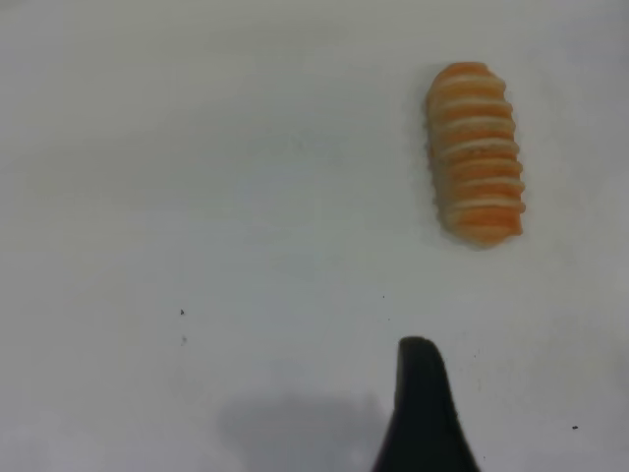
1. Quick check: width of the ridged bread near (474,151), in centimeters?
6.7 centimetres
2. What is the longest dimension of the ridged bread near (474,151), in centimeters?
15.2 centimetres
